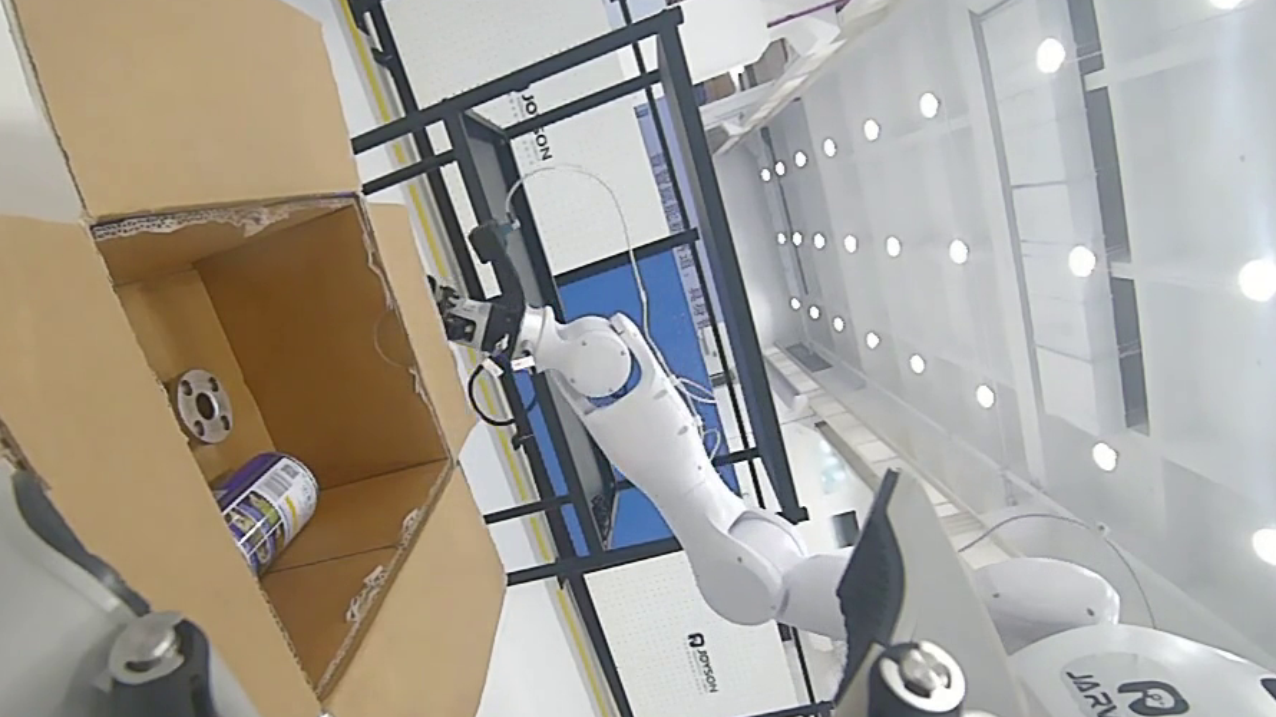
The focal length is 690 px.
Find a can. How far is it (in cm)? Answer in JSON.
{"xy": [268, 498], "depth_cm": 47.9}
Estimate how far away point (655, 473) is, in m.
0.771
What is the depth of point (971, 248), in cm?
501.1
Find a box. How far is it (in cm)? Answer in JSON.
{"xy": [263, 277], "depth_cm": 55.2}
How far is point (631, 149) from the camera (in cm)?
300.2
